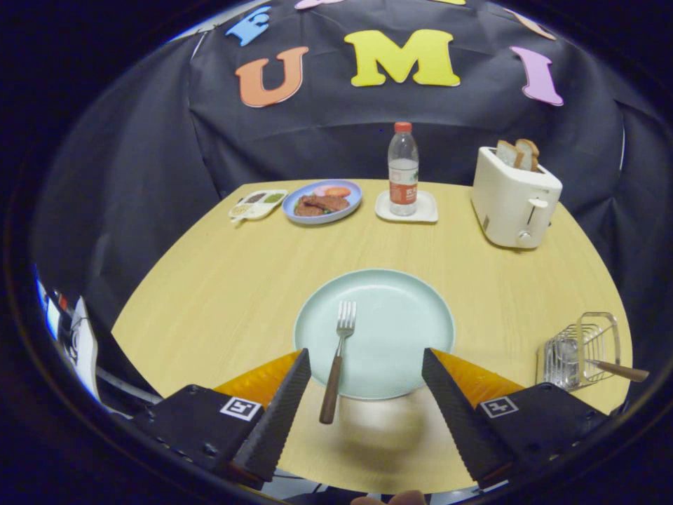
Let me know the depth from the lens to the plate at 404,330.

265mm

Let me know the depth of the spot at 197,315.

343mm

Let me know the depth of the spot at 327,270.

383mm

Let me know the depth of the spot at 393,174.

414mm

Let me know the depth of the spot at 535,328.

209mm

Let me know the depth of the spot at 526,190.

249mm

